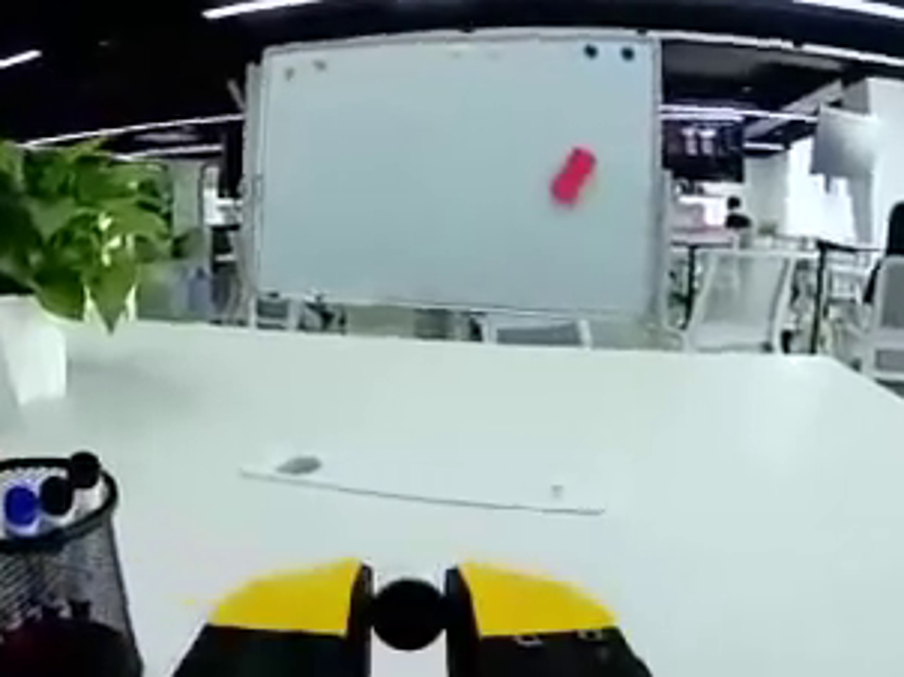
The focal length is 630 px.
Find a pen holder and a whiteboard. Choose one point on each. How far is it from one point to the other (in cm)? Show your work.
Pen holder: pixel (43, 597), depth: about 19.8 cm
Whiteboard: pixel (408, 157), depth: about 134.2 cm
Offset in the image plane: about 44.2 cm
Depth offset = 134.2 - 19.8 = 114.4 cm
Distance = sqrt(offset in the image plane^2 + depth offset^2) = sqrt(44.2^2 + 114.4^2) = 122.6 cm
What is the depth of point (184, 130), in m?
5.050
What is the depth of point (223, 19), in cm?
440.1
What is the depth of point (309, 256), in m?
1.423
